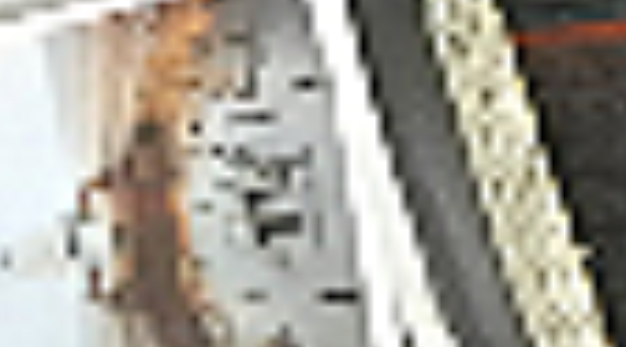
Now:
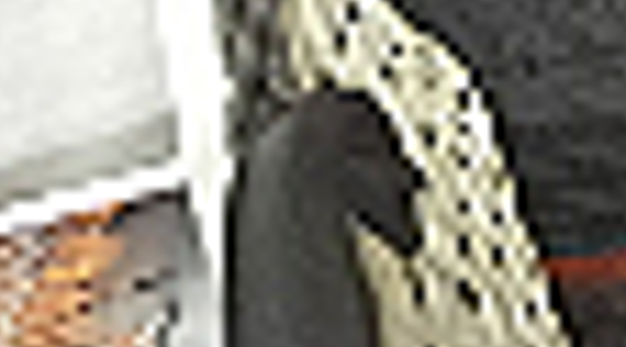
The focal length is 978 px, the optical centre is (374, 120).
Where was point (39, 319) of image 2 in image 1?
[158, 63]
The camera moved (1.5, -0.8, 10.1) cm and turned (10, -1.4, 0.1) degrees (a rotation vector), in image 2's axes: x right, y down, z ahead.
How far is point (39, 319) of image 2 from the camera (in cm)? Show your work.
Same point in image 1: (158, 63)
Lens distortion: small
Corrected for the turn = (158, 63) rotated by (-10, 1.4, -0.1) degrees = (182, 234)
Disparity in x = 182 − 39 = 143 px
Pixels from centre = 182 − 374 = -192 px
Depth = (focal length × move right − pixels from centre × move ahead) / disparity = (978 × 1.5 − (-192) × 10.1) / 143 = (1467 − (-1939.2)) / 143 = 3406.2 / 143 = 23.8 cm
